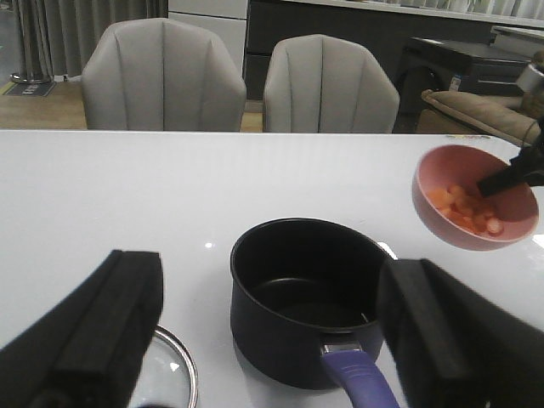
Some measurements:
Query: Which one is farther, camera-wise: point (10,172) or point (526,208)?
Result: point (10,172)
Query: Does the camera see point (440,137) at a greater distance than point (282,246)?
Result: yes
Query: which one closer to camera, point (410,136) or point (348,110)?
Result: point (410,136)
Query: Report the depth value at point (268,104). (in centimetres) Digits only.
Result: 129.0
